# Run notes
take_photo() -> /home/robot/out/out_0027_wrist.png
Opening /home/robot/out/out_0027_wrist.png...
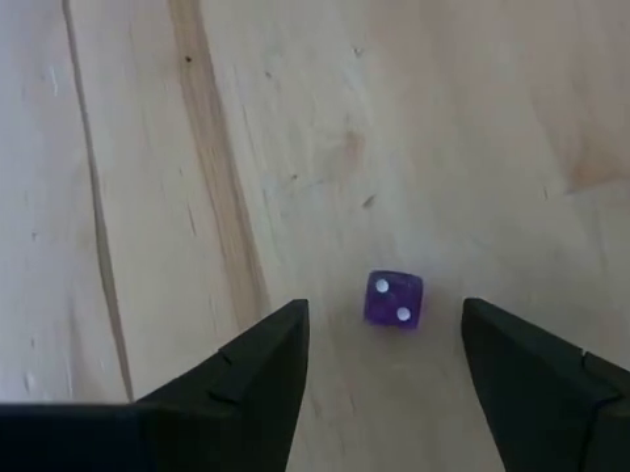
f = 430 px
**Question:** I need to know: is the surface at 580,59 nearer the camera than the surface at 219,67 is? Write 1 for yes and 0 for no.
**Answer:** 1

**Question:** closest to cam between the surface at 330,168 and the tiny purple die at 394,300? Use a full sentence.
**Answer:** Looking at the surface at 330,168 and the tiny purple die at 394,300, the camera sits closer to the tiny purple die at 394,300.

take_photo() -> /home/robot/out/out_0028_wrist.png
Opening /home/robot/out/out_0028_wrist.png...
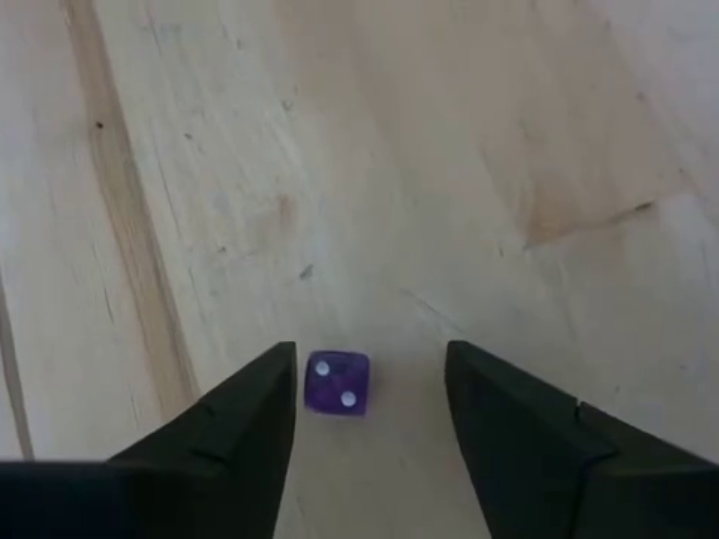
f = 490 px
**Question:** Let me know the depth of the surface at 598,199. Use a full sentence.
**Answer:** In camera coordinates, the surface at 598,199 has a depth of 4.9 in.

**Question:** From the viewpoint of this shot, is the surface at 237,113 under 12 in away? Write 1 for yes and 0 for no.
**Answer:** 1

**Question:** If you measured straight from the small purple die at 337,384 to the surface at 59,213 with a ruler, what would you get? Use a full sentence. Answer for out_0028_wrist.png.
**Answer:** The straight-line distance between the small purple die at 337,384 and the surface at 59,213 is 3.6 in.

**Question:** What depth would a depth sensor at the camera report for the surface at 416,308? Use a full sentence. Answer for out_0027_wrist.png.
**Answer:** By my estimate, the surface at 416,308 is 4.0 in from the camera.

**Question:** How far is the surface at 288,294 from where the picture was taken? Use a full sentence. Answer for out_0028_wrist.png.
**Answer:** Measured from the camera, the surface at 288,294 is 4.8 in away.

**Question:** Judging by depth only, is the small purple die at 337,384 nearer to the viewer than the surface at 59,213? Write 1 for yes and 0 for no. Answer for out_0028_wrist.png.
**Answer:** 1

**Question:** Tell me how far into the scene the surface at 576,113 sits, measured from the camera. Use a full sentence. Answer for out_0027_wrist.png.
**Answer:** The z-distance from the camera to the surface at 576,113 is 4.5 in.

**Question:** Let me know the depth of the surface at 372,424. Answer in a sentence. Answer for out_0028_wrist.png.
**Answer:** The distance from the camera to the surface at 372,424 comes out to 4.4 in.

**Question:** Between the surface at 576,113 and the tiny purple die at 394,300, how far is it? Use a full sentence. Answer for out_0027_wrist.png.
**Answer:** Between the tiny purple die at 394,300 and the surface at 576,113, the distance is 3.0 in.

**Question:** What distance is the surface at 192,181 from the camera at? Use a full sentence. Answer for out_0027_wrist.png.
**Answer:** Looking through the camera, the surface at 192,181 is about 5.2 in away.

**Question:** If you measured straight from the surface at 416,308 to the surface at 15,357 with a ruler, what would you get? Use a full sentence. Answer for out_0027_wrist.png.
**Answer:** The direct distance between the surface at 416,308 and the surface at 15,357 works out to 4.6 in.

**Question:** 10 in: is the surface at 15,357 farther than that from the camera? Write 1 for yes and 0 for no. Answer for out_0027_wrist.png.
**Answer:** 0

